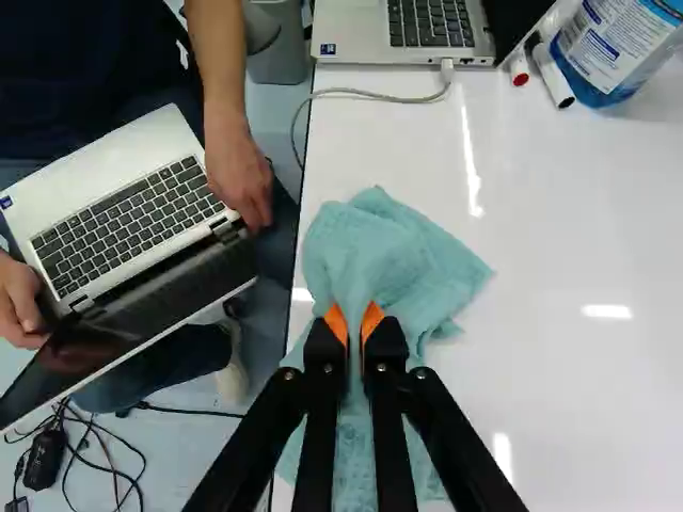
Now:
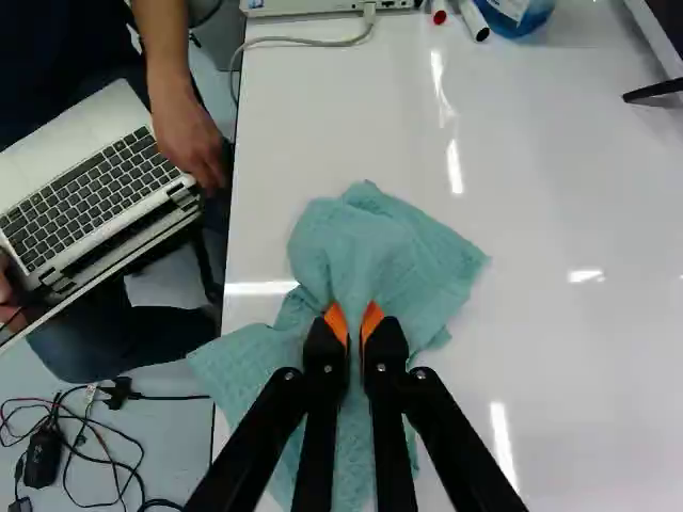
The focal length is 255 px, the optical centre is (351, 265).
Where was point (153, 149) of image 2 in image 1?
[199, 181]
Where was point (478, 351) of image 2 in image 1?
[560, 472]
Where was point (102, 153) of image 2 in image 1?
[147, 179]
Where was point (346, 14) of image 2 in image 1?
[421, 67]
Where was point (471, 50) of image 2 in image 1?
[549, 116]
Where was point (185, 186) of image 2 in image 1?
[228, 220]
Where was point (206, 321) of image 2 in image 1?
[223, 339]
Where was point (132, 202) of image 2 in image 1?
[174, 233]
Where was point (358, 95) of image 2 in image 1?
[432, 160]
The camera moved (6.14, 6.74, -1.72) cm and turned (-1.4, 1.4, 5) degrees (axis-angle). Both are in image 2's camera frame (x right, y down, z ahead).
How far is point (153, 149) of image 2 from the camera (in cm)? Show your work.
Match in image 1: (199, 181)
Lens distortion: small
Without the rotation = (199, 181) rotated by (1.4, -1.4, -5) degrees = (182, 187)
Disparity in y = 187 − 149 = 38 px
Pixels from centre = 187 − 265 = -78 px
Depth = (focal length × move down − pixels from centre × move ahead) ÷ disparity = (255 × 6.74 − (-78) × (-1.72)) ÷ 38 = (1718.7 − 134.16) ÷ 38 = 1584.54 ÷ 38 = 41.7 cm
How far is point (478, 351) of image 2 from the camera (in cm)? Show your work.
Match in image 1: (560, 472)
Lens distortion: too large to triangulate
Estimated depth ≈ 21.2 cm
